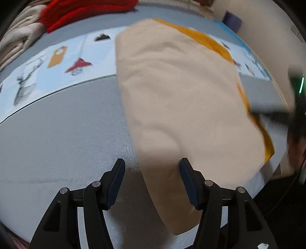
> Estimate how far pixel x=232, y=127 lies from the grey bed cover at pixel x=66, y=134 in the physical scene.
272 mm
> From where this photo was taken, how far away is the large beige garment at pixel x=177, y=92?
141 mm
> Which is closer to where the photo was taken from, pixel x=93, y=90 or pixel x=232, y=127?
Pixel x=232, y=127
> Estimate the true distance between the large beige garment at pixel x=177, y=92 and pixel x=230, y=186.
157 mm
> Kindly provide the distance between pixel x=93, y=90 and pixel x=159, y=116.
148 mm
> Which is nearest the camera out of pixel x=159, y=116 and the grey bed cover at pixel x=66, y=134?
Pixel x=159, y=116
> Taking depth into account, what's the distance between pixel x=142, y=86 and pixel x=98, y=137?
100 mm
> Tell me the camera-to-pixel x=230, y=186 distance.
132 mm
